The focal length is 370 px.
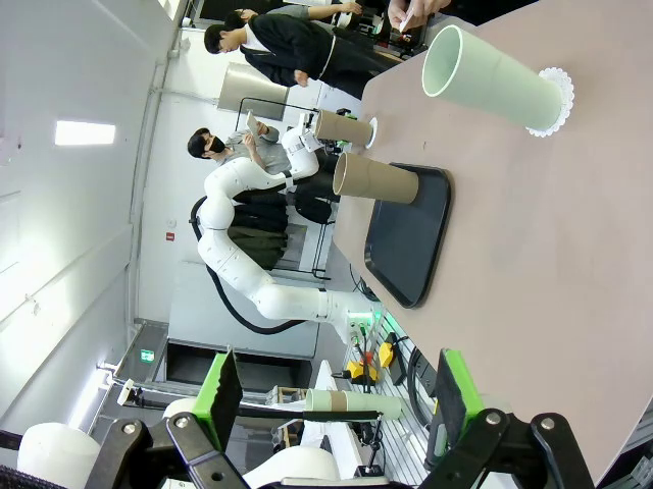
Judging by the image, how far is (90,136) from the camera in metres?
2.574

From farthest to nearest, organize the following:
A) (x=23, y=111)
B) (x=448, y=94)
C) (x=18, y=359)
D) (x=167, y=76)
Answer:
(x=167, y=76) → (x=18, y=359) → (x=23, y=111) → (x=448, y=94)

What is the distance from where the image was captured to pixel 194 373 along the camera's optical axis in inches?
197.01

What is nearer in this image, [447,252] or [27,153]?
[447,252]

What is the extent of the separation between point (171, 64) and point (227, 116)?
3.258 feet

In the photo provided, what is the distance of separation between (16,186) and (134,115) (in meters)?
2.075

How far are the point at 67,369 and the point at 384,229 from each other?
3281 mm

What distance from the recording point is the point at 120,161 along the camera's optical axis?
337.7 centimetres

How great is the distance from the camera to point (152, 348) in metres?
4.489

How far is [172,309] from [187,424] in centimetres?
485.0

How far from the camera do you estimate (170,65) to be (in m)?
3.792

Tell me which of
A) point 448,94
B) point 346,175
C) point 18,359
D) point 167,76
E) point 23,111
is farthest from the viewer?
point 167,76

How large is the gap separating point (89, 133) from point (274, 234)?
2.470 meters

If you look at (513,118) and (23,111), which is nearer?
(513,118)

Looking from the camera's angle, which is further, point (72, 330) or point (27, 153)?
point (72, 330)

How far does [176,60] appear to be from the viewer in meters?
3.785

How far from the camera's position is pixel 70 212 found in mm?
2492

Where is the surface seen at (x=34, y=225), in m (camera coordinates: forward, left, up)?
(1.961, 2.023, 0.211)

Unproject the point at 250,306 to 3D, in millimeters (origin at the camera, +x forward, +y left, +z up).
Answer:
(4688, 1013, -644)

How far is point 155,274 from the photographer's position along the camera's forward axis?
449.8 cm

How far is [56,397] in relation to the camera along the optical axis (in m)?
2.420

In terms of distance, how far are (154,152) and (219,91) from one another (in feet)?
3.575

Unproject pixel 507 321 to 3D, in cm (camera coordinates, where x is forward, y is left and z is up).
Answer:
(42.2, -22.3, -8.2)
